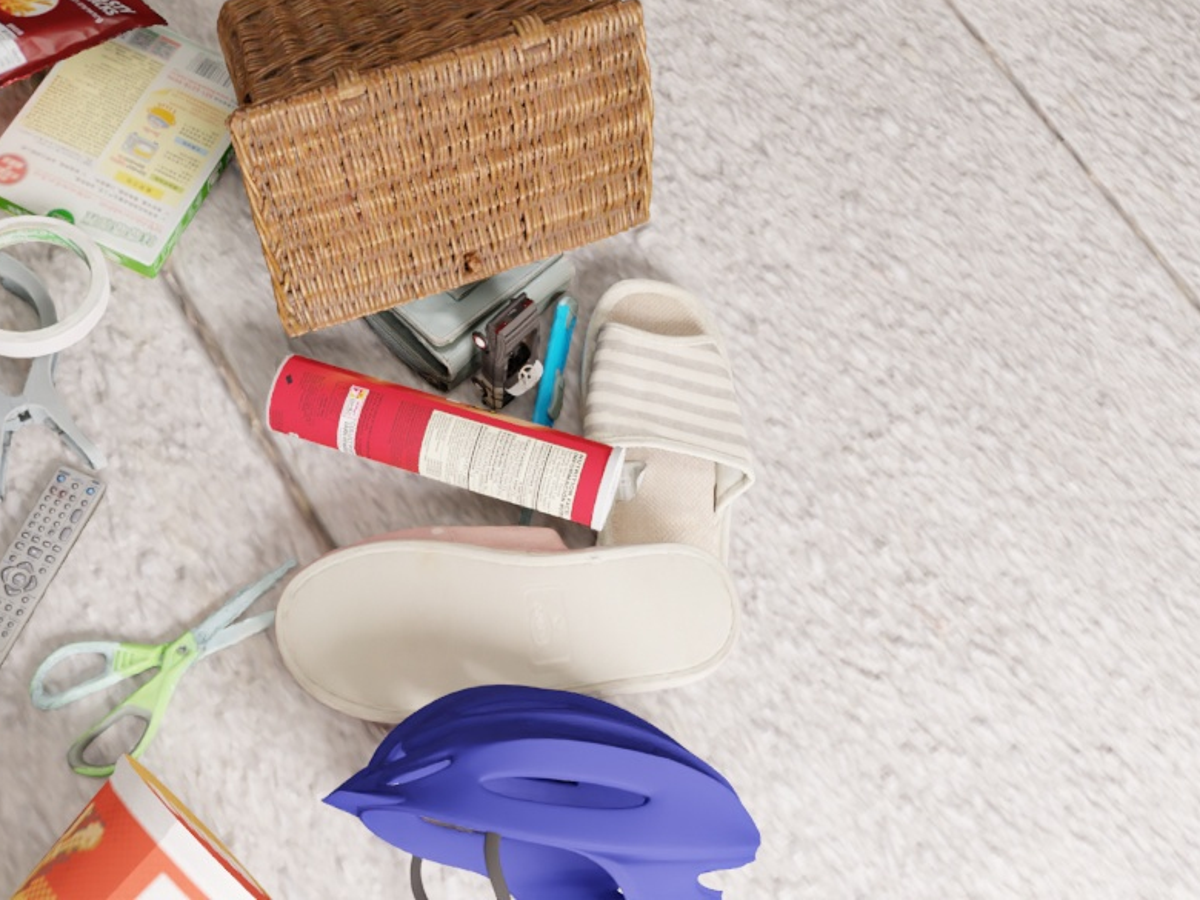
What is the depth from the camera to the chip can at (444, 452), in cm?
85.7
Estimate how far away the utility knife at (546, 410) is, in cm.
91.7
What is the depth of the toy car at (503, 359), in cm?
89.0
